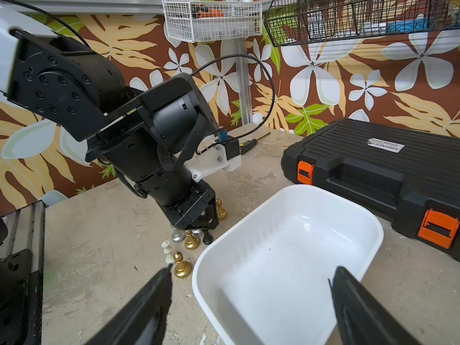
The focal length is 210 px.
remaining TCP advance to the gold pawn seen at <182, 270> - 0.15 metres
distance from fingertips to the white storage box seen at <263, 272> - 0.24 metres
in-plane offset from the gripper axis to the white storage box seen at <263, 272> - 0.02 metres right, then 0.19 metres down
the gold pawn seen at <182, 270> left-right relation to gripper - Left
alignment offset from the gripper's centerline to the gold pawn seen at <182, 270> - 0.11 metres left, then 0.19 metres down
